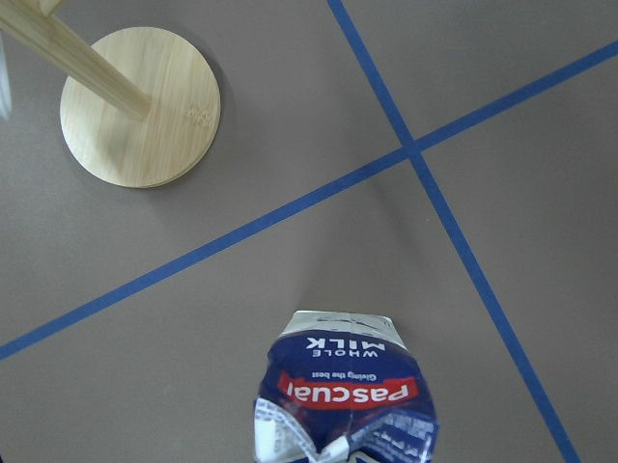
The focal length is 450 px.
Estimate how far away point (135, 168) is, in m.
0.356
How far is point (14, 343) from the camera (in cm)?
36.8
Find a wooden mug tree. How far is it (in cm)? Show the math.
Location: (140, 101)
Edge pixels: (60, 105), (180, 36)
Apparent size = √((180 - 60)² + (105 - 36)²) = 138 px
Actual size ≈ 11.2 cm
Distance = focal length · actual size / apparent size = 450 · 11.2 / 138 = 36.5 cm
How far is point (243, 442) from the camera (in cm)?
34.9
